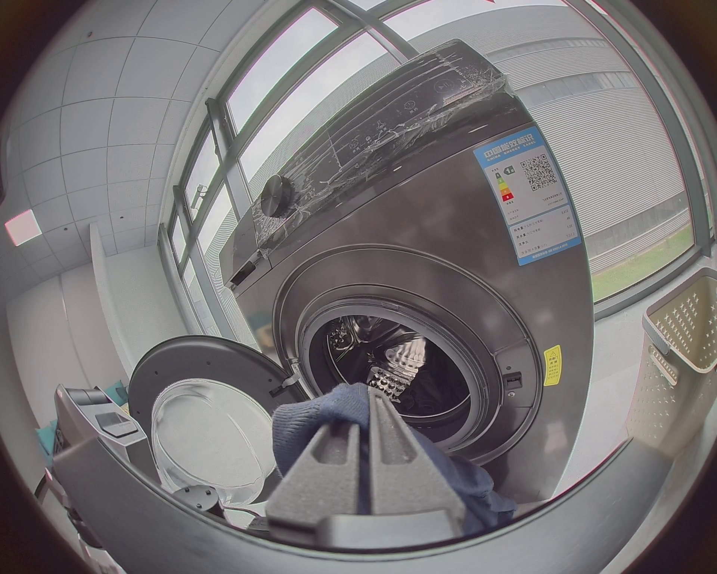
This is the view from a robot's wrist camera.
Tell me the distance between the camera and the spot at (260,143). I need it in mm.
1216

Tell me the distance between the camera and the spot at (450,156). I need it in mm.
142

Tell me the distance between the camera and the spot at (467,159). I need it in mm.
136

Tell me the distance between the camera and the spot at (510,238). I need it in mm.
141

